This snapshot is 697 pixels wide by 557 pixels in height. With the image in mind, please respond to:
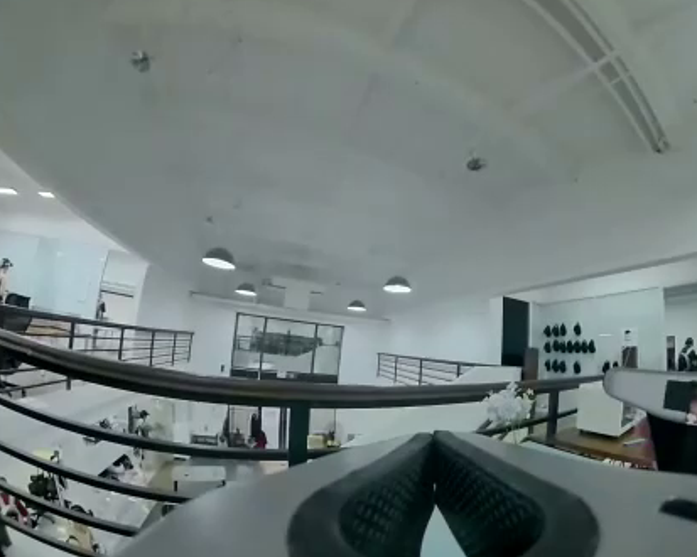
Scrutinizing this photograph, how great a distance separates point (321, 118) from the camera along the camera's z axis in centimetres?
284.9

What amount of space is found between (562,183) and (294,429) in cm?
392.9

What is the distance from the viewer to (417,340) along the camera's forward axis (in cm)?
627.9

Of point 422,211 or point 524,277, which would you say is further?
point 422,211

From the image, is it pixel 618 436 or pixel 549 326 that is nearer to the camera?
pixel 618 436

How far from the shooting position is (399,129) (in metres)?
2.767

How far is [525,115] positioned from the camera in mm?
2032

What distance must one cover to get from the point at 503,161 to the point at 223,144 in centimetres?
370.6

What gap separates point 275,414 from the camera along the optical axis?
747.5cm

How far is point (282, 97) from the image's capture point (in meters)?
2.626

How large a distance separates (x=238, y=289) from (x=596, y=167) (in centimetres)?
737.0

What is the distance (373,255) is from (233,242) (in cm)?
325.8

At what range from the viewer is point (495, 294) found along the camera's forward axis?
3.588 m

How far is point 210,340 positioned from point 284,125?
20.296ft

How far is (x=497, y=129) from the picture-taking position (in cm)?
233.0

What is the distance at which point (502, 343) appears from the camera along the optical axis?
3990mm

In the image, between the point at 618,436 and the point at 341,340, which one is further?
the point at 341,340

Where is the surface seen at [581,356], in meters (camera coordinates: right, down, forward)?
(4.219, 1.438, 3.279)

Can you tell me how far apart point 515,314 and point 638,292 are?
2357 millimetres

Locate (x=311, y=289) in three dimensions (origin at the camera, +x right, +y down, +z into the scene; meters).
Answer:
(-0.974, 0.280, 6.858)

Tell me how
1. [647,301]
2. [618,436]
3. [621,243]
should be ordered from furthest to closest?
[647,301] → [621,243] → [618,436]

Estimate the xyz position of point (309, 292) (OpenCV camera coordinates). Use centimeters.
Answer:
(-101.2, 36.5, 681.0)

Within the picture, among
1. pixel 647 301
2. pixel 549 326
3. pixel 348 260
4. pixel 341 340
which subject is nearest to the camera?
pixel 647 301
